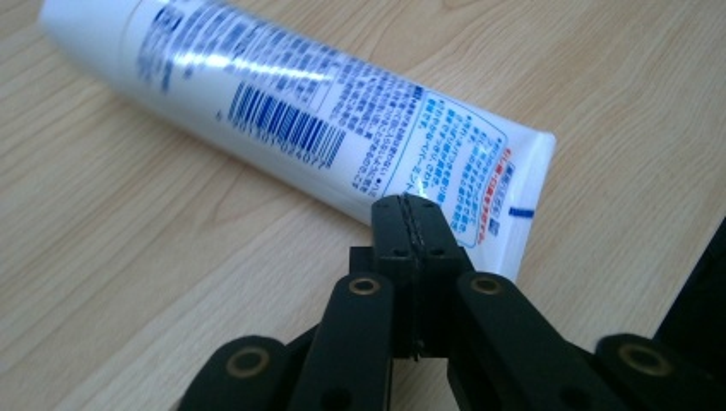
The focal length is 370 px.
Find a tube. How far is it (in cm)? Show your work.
Position in the image: (343, 120)
Edge pixels: (267, 172), (318, 43)
Size in the image = sqrt((318 - 267)^2 + (172 - 43)^2) = 139 px
Actual size: about 4.2 cm
Distance from the camera = focal length * actual size / size in the image = 370 * 4.2 / 139 = 11.2 cm
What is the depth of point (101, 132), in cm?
12.9
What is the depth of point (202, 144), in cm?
13.0
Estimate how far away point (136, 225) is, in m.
0.12
